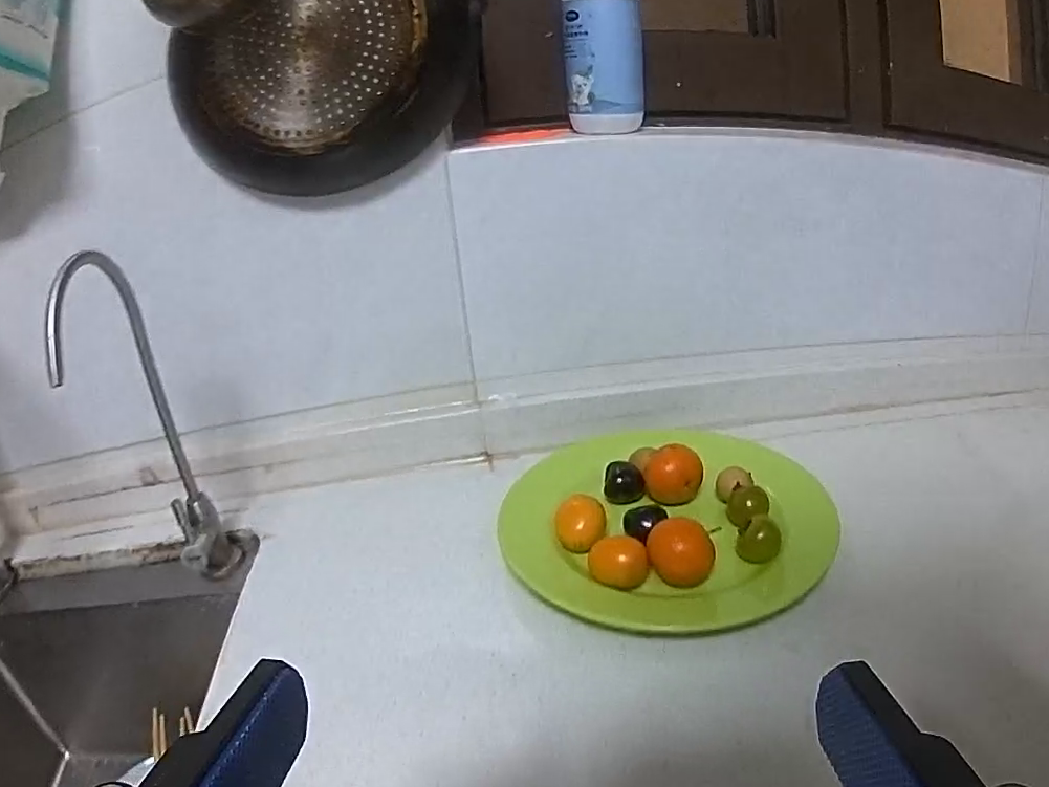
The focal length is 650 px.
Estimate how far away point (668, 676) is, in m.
0.316
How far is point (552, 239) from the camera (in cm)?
45.9
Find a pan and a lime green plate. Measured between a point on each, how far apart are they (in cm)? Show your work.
Pan: at (319, 58), depth ≈ 32.6 cm
Lime green plate: at (800, 575), depth ≈ 35.0 cm
Difference across the image ≈ 43.9 cm
Depth difference = 35.0 - 32.6 = 2.4 cm
Distance = √(difference across the image² + depth difference²) = √(43.9² + 2.4²) = 44.0 cm
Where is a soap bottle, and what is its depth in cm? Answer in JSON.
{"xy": [602, 37], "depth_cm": 38.6}
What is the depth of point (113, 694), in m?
0.327
